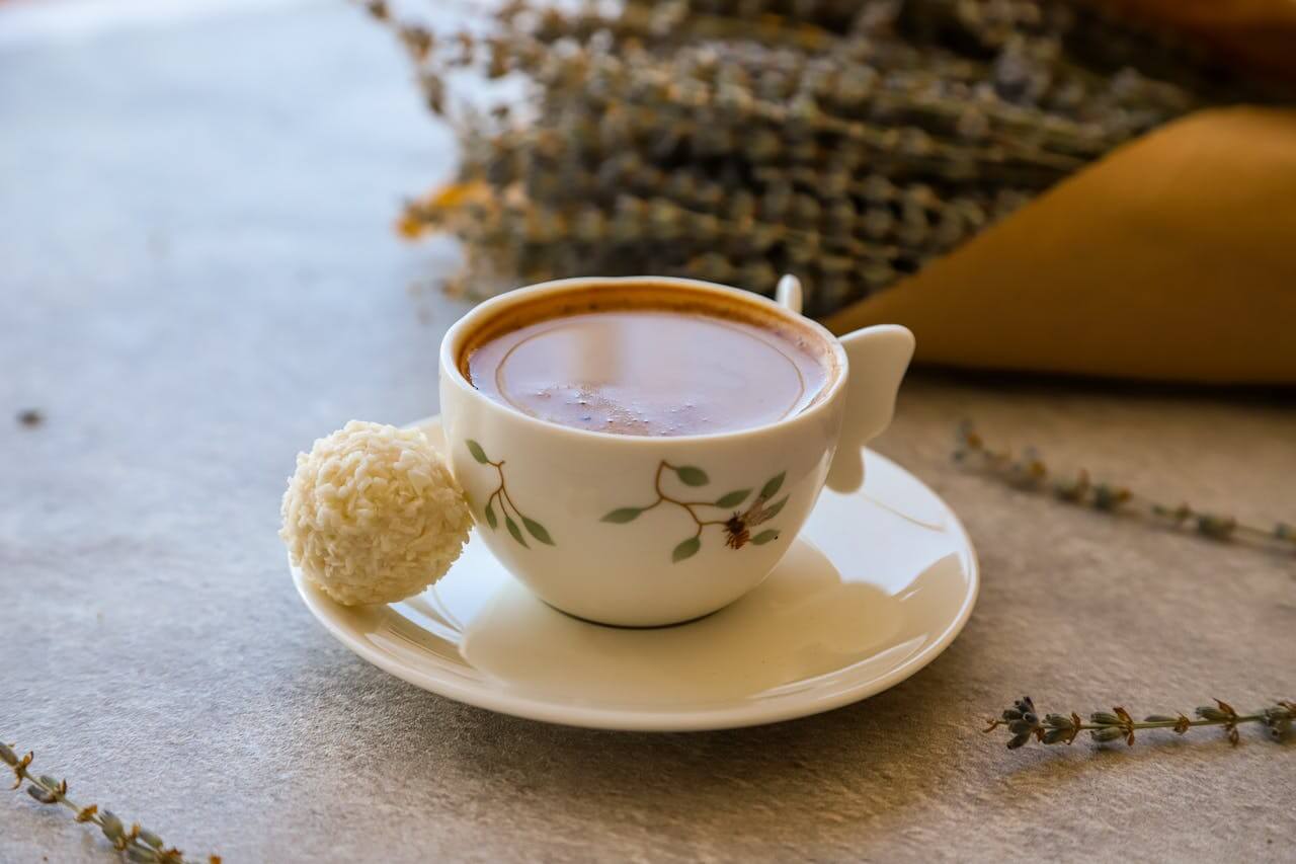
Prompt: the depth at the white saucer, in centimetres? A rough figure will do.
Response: Around 33 cm

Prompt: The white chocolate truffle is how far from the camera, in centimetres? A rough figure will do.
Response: Around 32 cm

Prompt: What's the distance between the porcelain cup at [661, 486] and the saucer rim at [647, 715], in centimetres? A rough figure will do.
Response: Around 4 cm

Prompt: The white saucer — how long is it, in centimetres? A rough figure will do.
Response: Around 10 cm

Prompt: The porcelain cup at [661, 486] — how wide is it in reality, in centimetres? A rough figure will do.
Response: Around 7 cm

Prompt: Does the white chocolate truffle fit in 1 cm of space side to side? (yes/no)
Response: No

